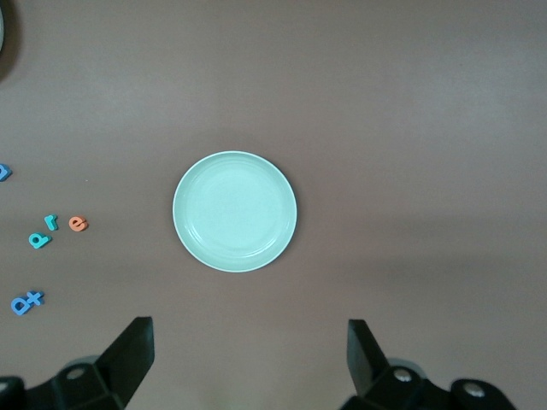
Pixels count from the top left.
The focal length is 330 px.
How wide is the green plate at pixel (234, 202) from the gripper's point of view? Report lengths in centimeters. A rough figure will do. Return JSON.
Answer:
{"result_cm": 20}
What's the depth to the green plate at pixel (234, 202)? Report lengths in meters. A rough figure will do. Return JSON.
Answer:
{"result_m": 0.55}
